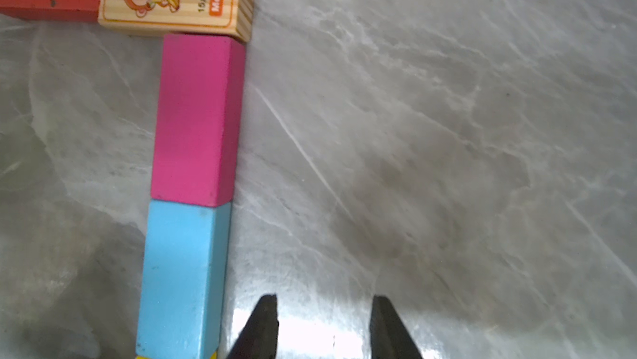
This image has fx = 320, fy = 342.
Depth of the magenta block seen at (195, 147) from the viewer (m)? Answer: 0.122m
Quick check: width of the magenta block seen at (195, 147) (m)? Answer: 0.032m
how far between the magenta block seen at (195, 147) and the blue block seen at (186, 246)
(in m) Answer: 0.036m
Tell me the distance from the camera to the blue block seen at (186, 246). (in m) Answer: 0.123m
